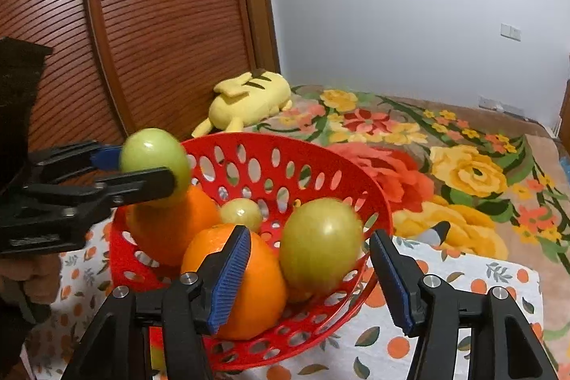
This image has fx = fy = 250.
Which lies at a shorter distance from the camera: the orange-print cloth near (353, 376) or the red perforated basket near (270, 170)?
The orange-print cloth.
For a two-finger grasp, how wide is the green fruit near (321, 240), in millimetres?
53 mm.
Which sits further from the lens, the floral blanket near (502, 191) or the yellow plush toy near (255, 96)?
The yellow plush toy.
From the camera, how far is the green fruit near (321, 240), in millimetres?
148 mm.
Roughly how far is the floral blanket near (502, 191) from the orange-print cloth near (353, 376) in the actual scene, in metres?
0.769 m.
